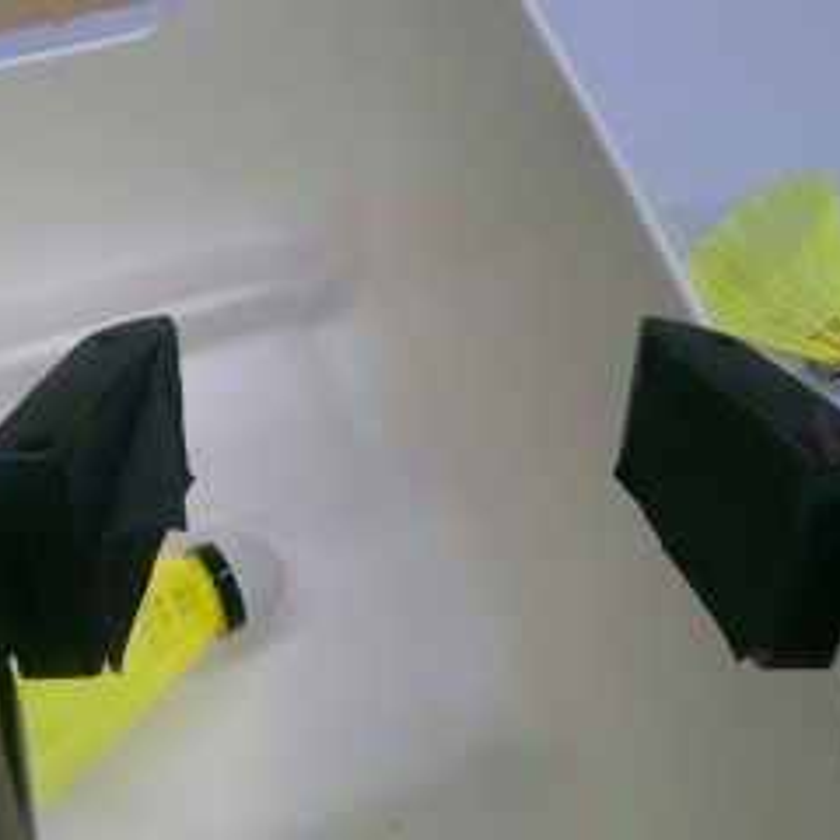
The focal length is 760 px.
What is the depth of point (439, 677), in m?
0.235
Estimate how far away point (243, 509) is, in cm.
24.2
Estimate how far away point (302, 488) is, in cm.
24.6
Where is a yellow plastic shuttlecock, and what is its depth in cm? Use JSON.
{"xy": [778, 274], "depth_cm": 23.8}
